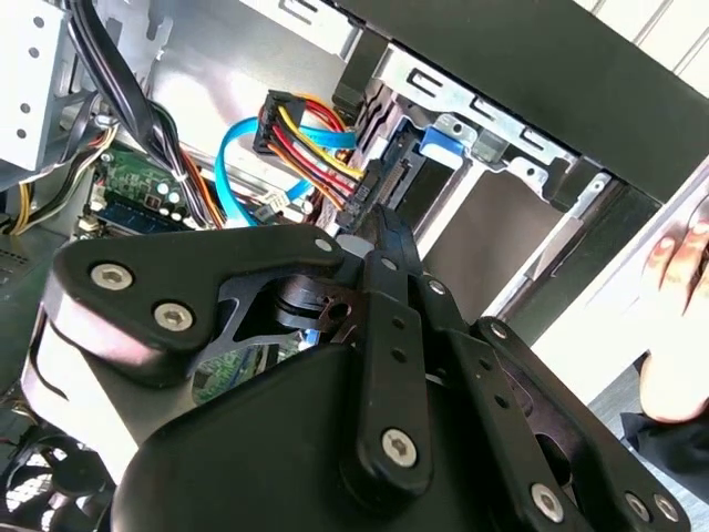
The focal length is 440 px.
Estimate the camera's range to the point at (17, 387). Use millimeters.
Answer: about 372mm
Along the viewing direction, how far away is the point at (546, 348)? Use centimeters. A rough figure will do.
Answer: about 43cm
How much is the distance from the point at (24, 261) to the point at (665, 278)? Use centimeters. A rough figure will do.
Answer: about 51cm
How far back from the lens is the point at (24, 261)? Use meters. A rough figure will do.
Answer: about 0.31m
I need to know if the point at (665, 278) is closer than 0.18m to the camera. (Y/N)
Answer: N
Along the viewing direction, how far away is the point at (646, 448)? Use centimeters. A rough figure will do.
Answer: about 58cm
